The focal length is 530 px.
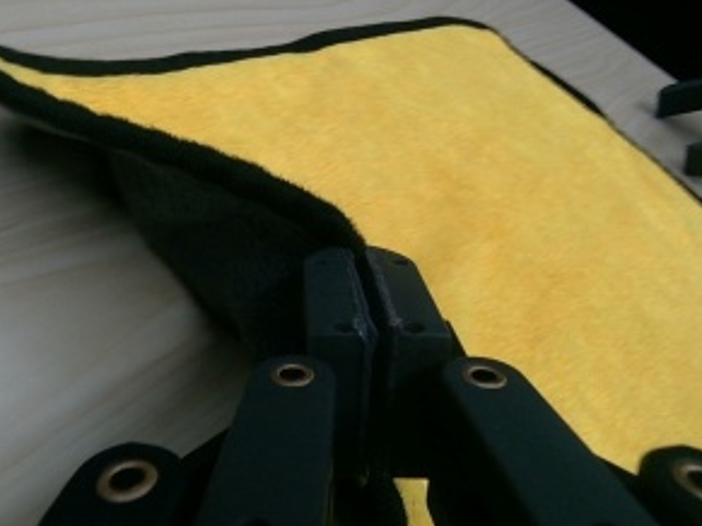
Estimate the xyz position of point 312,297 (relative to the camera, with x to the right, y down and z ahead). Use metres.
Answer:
(-0.007, 0.006, 0.090)

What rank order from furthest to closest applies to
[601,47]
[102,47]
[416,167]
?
[601,47] > [416,167] > [102,47]

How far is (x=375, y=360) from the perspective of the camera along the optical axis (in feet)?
0.28

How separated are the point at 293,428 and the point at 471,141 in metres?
0.24

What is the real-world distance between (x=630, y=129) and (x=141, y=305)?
372 millimetres

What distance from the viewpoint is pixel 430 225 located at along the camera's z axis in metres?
0.22

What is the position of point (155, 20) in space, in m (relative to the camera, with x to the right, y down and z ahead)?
(-0.090, -0.111, 0.231)

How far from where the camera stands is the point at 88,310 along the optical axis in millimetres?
137

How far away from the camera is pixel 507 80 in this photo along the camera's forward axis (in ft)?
1.11

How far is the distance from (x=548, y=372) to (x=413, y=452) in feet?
0.41

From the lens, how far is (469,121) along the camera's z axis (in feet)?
0.94

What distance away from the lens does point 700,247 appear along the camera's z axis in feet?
0.99

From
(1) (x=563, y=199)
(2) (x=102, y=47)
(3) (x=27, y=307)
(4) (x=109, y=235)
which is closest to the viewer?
(3) (x=27, y=307)

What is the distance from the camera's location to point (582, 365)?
0.669ft

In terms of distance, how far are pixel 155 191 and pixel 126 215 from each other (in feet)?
0.05

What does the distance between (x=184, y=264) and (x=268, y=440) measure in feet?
0.34

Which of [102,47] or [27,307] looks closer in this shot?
[27,307]

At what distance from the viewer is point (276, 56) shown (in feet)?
0.81

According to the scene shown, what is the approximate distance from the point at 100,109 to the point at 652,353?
0.770 feet

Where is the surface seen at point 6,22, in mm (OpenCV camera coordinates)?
(-134, -93, 190)

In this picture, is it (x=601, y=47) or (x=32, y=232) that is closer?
(x=32, y=232)

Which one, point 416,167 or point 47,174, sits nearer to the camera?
point 47,174

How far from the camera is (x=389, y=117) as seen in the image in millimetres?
256
